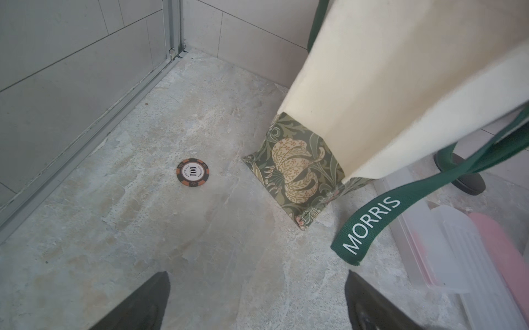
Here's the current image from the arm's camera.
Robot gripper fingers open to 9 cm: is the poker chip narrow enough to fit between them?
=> yes
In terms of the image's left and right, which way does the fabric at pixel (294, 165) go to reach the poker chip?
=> left
